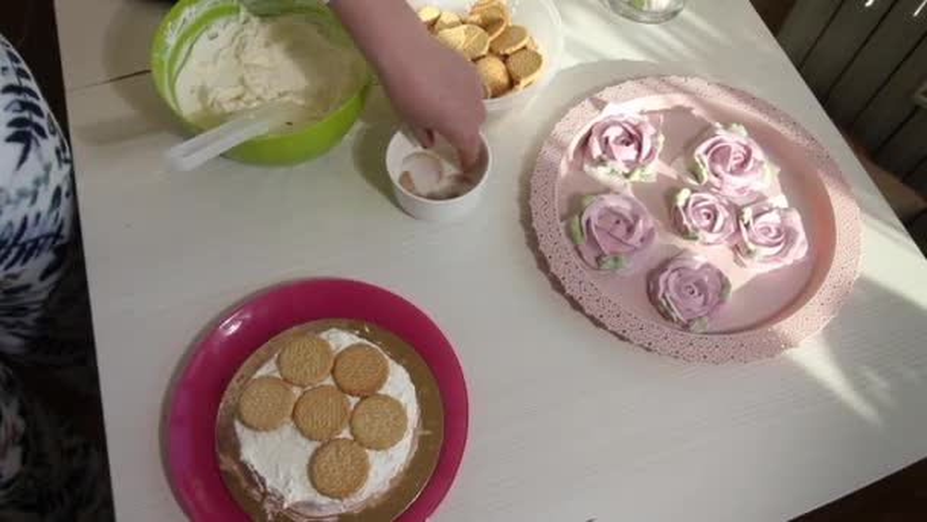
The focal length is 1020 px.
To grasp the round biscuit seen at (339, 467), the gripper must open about 5.3 cm.
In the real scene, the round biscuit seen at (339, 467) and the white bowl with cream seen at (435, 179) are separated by 31.3 cm, point to point.
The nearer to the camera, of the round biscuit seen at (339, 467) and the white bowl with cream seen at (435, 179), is the round biscuit.
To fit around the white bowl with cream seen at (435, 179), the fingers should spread 10.0 cm.
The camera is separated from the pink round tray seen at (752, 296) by 100.5 cm.
